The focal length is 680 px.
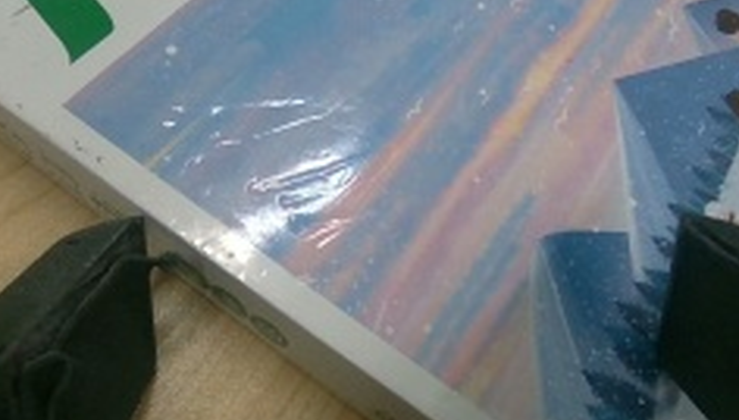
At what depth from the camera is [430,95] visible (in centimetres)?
10.6

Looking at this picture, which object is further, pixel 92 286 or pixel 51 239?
pixel 51 239

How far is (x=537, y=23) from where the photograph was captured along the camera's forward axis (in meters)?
0.120

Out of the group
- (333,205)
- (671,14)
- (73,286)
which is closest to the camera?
(73,286)

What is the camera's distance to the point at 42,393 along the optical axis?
0.203 ft

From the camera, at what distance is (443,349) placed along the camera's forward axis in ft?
0.289

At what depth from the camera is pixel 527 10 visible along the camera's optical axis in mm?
121

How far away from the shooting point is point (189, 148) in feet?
0.301

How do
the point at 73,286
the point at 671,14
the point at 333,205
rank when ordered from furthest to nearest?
the point at 671,14 → the point at 333,205 → the point at 73,286

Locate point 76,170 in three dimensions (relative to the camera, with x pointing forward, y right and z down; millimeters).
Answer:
(89, -39, -5)

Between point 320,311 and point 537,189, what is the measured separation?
3.9cm

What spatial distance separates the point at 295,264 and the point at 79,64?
42 millimetres

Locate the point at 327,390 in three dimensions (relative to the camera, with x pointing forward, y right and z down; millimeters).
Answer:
(107, -7, 29)

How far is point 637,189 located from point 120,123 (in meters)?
0.077

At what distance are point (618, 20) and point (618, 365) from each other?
0.065 metres

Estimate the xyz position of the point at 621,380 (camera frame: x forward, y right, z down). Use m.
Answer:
(0.091, 0.033, 0.023)

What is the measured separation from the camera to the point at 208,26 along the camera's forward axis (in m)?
0.102

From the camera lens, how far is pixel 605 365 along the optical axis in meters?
0.092

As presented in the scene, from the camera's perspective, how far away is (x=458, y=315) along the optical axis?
0.091 metres

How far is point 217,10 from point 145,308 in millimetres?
47

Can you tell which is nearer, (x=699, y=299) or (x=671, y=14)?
(x=699, y=299)

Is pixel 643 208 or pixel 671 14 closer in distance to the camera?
pixel 643 208
